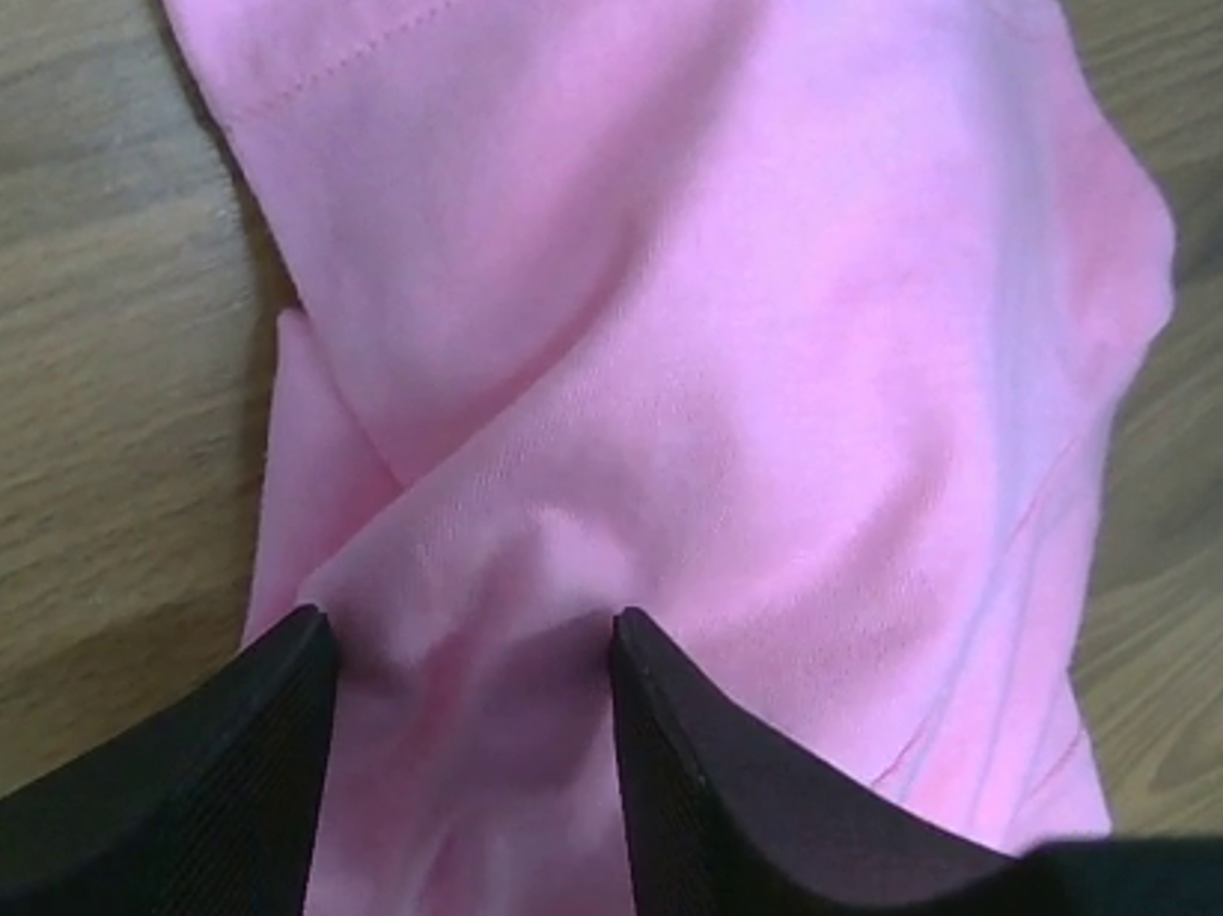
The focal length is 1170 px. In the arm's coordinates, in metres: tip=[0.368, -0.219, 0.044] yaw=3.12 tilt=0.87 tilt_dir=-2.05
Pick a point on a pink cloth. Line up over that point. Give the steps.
Pink cloth: at (721, 233)
Spot straight below the gripper: (469, 616)
Error right in the picture ≈ 0.026 m
Error up in the picture ≈ 0.048 m
Picture right, in the arm's axes = (cos(yaw), sin(yaw)) = (cos(3.12), sin(3.12)) = (-1.000, 0.022)
Picture up, in the arm's axes = (-sin(yaw), cos(yaw)) = (-0.022, -1.000)
Move = error right · picture right + error up · picture up = 0.026 · (-1.000, 0.022) + 0.048 · (-0.022, -1.000) = (-0.027, -0.047) m
Target = tip + move = (0.368, -0.219) + (-0.027, -0.047) = (0.341, -0.266) m
Distance to move = √((-0.027)² + (-0.047)²) = 0.054 m
Already lined up (within 0.02 m)? 0.054 ≥ 0.02, so no
